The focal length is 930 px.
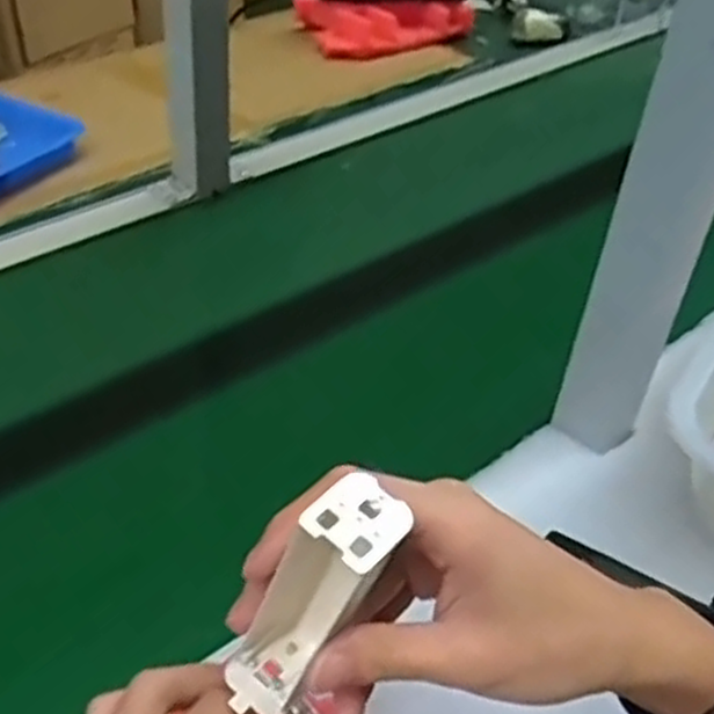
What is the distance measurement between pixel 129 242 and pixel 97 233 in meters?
0.032

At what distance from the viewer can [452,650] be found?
313 millimetres

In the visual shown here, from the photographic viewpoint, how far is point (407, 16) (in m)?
1.158

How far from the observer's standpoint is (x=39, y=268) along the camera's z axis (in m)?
0.761

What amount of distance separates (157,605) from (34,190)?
392 millimetres

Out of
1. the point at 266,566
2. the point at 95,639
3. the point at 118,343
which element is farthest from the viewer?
the point at 118,343

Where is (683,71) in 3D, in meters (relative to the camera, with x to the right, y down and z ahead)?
(0.157, -0.138, 0.477)

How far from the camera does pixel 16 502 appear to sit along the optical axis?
0.696 meters

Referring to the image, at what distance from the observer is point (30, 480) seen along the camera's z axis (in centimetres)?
71.0

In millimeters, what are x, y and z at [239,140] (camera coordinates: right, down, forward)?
(-116, -211, 922)

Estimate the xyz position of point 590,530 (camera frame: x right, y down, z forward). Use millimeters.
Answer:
(148, 111, 601)

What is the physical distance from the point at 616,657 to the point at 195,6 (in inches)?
24.56

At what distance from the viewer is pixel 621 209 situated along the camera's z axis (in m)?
0.541

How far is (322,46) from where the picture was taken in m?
1.114

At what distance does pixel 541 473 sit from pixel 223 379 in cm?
35.7

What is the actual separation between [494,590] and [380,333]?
0.608 m

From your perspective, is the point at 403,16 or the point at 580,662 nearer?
the point at 580,662

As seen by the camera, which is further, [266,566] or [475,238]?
[475,238]

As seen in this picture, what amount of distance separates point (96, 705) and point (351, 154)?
686 mm

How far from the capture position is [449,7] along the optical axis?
45.63 inches

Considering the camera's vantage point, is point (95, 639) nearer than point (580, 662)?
No

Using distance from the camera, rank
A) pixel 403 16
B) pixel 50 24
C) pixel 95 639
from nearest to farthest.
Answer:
pixel 95 639 < pixel 403 16 < pixel 50 24

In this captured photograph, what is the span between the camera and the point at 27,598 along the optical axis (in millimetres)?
668
